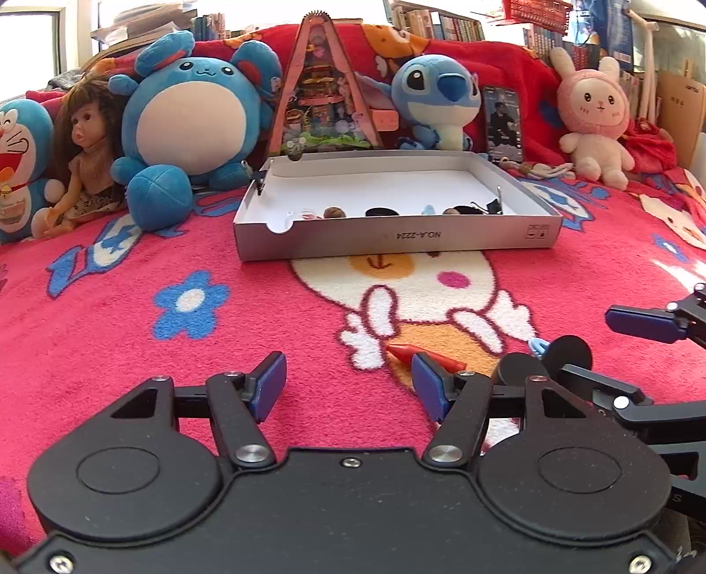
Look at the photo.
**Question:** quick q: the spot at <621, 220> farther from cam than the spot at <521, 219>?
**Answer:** yes

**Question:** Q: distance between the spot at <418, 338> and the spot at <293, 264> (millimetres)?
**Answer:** 120 mm

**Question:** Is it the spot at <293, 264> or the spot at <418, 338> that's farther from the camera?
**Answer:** the spot at <293, 264>

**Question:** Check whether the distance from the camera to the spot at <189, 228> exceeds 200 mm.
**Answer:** yes

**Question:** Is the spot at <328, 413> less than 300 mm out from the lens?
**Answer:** yes

